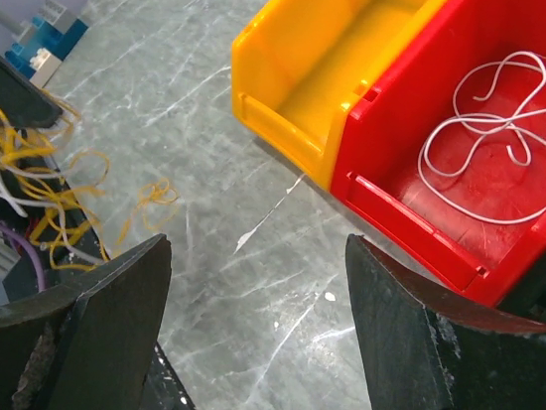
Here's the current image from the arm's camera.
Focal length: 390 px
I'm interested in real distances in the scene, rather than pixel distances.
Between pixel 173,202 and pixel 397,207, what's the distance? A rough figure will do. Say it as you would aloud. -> twenty-two centimetres
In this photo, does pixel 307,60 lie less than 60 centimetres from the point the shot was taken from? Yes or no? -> yes
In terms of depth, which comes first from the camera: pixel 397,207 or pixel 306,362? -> pixel 397,207
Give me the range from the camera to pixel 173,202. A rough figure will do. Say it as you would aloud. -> thirty-eight centimetres
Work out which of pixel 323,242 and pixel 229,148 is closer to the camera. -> pixel 323,242
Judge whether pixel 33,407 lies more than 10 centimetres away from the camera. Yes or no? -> no
